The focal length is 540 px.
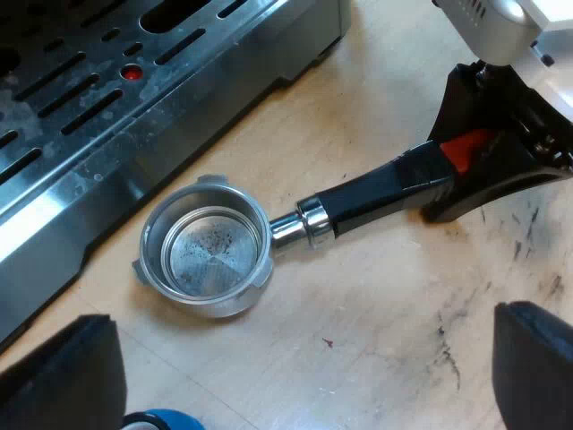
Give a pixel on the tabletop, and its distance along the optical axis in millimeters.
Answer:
(376,340), 277 millimeters

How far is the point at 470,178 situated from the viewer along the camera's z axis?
26.8cm

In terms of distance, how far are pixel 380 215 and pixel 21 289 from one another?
170 millimetres

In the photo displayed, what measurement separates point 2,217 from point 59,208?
0.072 feet

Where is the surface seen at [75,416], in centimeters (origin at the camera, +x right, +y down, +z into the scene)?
(-3.9, 3.3, 9.7)

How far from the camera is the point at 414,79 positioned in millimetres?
377

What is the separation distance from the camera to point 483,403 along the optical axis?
267mm

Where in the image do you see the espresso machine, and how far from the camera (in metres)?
(134, 116), 0.262 metres

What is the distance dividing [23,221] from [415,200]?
0.180 m

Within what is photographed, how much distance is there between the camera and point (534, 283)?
0.305 m

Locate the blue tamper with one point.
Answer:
[161, 419]

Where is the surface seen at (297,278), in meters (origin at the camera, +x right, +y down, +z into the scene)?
(0.002, 0.027, 0.290)

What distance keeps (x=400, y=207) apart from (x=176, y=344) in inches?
5.12

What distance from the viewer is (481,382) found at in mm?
273

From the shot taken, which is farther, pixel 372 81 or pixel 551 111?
pixel 372 81

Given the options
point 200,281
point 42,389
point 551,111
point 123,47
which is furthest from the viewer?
point 123,47

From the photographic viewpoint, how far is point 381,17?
0.406 meters

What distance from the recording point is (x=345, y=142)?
341 mm

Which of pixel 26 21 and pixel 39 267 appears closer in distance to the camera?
pixel 39 267

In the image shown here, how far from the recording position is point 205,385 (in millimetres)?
257
